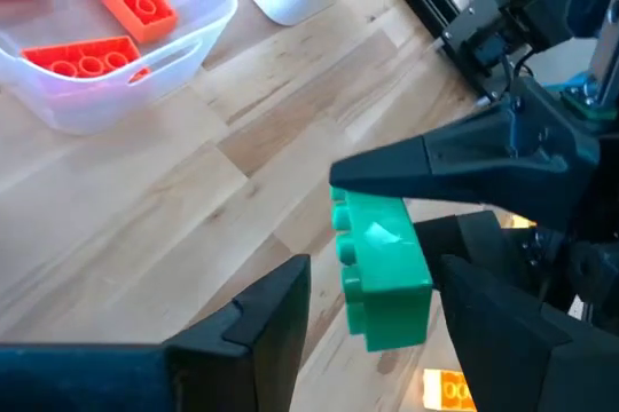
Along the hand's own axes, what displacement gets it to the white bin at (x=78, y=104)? Left 170 mm, then up 40 mm, then forward 128 mm.
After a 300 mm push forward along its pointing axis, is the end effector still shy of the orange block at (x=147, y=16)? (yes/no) No.
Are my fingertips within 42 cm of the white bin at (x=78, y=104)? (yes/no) Yes.
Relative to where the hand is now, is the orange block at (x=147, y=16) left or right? Left.
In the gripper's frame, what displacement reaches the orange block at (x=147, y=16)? Left 162 mm, then up 98 mm, then forward 213 mm.
